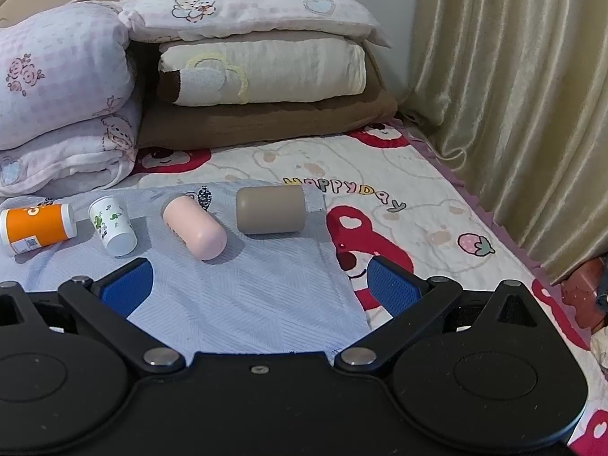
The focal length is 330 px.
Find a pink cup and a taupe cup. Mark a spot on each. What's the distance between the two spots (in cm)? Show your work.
Pink cup: pixel (195, 228), depth ≈ 47.4 cm
Taupe cup: pixel (271, 210), depth ≈ 50.0 cm
Offset in the image plane ≈ 11.3 cm
Depth offset = 50.0 - 47.4 = 2.6 cm
Straight-line distance = √(offset in the image plane² + depth offset²) = √(11.3² + 2.6²) = 11.6 cm
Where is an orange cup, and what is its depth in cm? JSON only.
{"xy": [37, 229], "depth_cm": 45.0}
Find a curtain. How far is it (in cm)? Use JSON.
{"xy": [519, 75], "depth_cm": 66.8}
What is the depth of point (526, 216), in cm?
67.4
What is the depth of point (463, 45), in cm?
92.6
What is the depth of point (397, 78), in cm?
131.0
